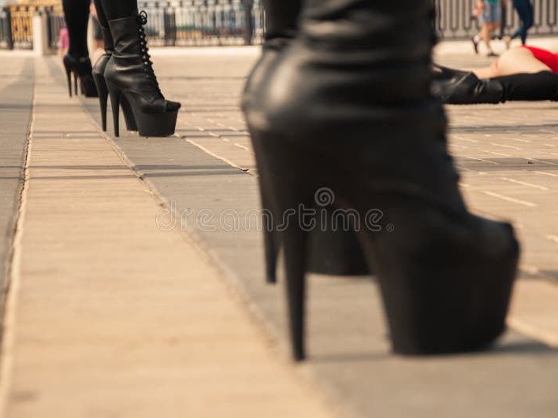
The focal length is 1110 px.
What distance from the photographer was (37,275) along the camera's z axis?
268cm

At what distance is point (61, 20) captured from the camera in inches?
1604

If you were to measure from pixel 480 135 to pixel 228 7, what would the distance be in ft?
107

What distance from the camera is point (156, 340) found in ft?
6.90

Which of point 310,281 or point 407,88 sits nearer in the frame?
point 407,88

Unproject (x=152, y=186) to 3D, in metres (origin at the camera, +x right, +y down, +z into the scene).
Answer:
(-0.48, -0.09, 4.24)

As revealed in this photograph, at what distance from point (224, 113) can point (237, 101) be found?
154 cm

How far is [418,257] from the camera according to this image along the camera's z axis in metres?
1.91

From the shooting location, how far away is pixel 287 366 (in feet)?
6.30

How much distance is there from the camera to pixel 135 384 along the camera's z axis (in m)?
1.82

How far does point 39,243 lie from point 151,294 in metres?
0.71

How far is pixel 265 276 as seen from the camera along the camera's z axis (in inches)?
103

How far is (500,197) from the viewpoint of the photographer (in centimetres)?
403

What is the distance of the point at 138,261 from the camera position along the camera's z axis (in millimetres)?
2858

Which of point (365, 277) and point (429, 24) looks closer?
point (429, 24)

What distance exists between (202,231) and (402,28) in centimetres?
148

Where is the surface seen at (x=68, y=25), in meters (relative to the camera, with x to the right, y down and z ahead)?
(-1.65, -1.45, 8.77)

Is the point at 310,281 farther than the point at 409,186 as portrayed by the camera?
Yes

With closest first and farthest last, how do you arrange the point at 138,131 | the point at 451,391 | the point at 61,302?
the point at 451,391, the point at 61,302, the point at 138,131

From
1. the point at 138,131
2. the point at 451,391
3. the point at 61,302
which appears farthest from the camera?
the point at 138,131

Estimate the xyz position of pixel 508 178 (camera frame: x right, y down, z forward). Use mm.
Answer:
(950, -127, 4609)

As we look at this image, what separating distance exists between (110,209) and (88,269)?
3.29 feet

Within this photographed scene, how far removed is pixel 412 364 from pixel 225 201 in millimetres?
1981
